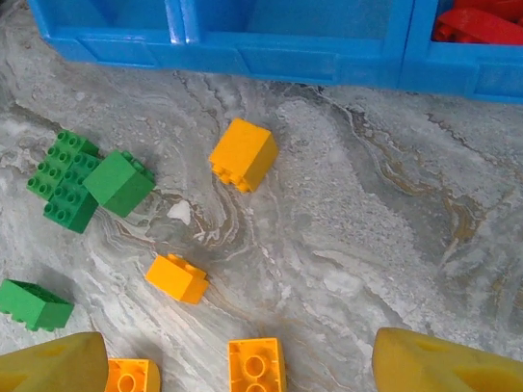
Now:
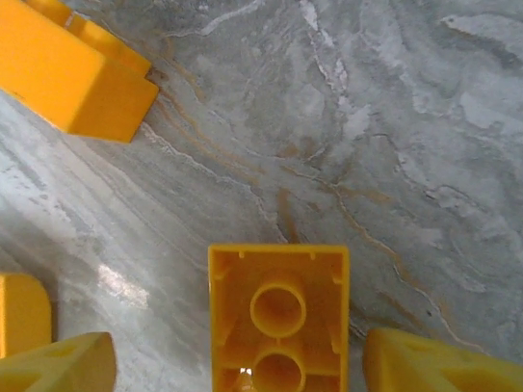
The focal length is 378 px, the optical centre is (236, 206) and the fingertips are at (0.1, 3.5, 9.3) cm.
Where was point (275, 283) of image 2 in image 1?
[253, 355]
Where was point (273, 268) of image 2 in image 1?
[253, 350]
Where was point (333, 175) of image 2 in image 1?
[279, 314]
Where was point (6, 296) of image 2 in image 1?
[148, 369]
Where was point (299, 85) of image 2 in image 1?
[263, 278]
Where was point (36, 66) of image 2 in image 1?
[170, 279]
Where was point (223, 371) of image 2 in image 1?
out of view
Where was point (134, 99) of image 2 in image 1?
[200, 287]
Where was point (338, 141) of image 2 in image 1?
[280, 299]
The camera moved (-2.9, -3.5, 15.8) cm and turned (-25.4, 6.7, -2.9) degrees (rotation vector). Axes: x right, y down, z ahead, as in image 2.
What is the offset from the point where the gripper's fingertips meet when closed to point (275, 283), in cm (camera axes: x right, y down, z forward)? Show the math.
Same point in image 1: (253, 355)
Lens distortion: small
Corrected for the turn = (253, 355) rotated by (25.4, -6.7, 2.9) degrees = (205, 180)
Shift in y = 180 - 283 = -103 px
Pixels from centre = 180 - 206 = -26 px
Depth = (focal length × move down - pixels from centre × move ahead) / shift = (378 × (-3.5) - (-26) × 15.8) / (-103) = (-1323 - (-410.8)) / (-103) = -912.2 / (-103) = 8.9 cm
Right of the camera = (x - centre x) × depth / focal length = (275 - 236) × 8.9 / 378 = 0.9 cm
Down from the camera = (y - centre y) × depth / focal length = (283 - 206) × 8.9 / 378 = 1.8 cm
From the fingertips = (right, down, depth) - fingertips = (0.9, 1.8, 8.9) - (0.1, 3.5, 9.3) = (0.8, -1.7, -0.4) cm
Would closing now pinch that exact spot? maybe
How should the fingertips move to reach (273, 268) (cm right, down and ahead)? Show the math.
Same point in image 1: (253, 350)
Lens distortion: small
Corrected for the turn = (253, 350) rotated by (25.4, -6.7, 2.9) degrees = (206, 175)
Shift in y = 175 - 268 = -93 px
Pixels from centre = 175 - 206 = -31 px
Depth = (focal length × move down - pixels from centre × move ahead) / shift = (378 × (-3.5) - (-31) × 15.8) / (-93) = (-1323 - (-489.8)) / (-93) = -833.2 / (-93) = 9.0 cm
Right of the camera = (x - centre x) × depth / focal length = (273 - 236) × 9.0 / 378 = 0.9 cm
Down from the camera = (y - centre y) × depth / focal length = (268 - 206) × 9.0 / 378 = 1.5 cm
From the fingertips = (right, down, depth) - fingertips = (0.9, 1.5, 9.0) - (0.1, 3.5, 9.3) = (0.8, -2.0, -0.3) cm
Would closing now pinch that exact spot? no
